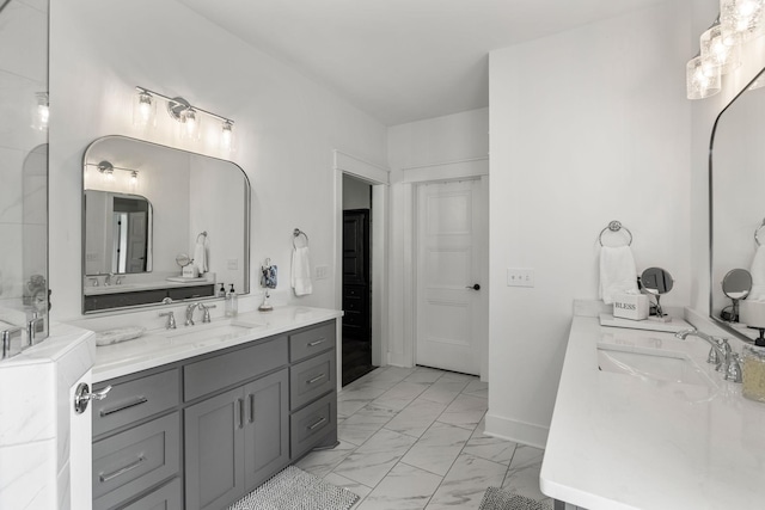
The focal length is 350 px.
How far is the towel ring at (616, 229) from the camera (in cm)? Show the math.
Opposite edges: (597, 237), (632, 237)
Actual size ≈ 21.3 cm
Apparent size = 632 - 597 = 35 px
Distance = focal length × actual size / apparent size = 350 × 21.3 / 35 = 213.0 cm
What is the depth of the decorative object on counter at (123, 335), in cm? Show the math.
Opposite edges: (95, 340), (145, 331)
Actual size ≈ 22.7 cm
Apparent size = √((145 - 95)² + (340 - 331)²) = 51 px
Distance = focal length × actual size / apparent size = 350 × 22.7 / 51 = 155.8 cm
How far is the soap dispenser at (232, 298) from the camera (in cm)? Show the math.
Opposite edges: (231, 283), (231, 317)
Actual size ≈ 21.1 cm
Apparent size = 317 - 283 = 34 px
Distance = focal length × actual size / apparent size = 350 × 21.1 / 34 = 217.2 cm
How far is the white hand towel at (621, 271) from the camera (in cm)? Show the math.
Opposite edges: (611, 246), (611, 304)
Actual size ≈ 34.2 cm
Apparent size = 304 - 246 = 58 px
Distance = focal length × actual size / apparent size = 350 × 34.2 / 58 = 206.4 cm
